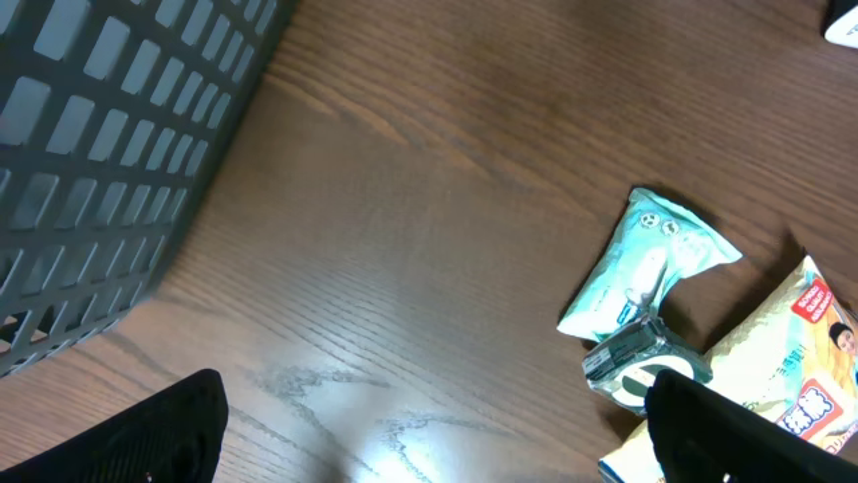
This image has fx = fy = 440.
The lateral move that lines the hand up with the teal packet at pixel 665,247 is 16.8 cm to the right.
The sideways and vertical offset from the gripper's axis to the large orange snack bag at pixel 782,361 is 23.6 cm to the right and 12.7 cm down.
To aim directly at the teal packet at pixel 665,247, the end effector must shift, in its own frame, down.
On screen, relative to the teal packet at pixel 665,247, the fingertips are lower.
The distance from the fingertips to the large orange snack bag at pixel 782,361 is 31.0 cm.
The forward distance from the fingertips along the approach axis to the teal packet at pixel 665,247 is 20.7 cm.
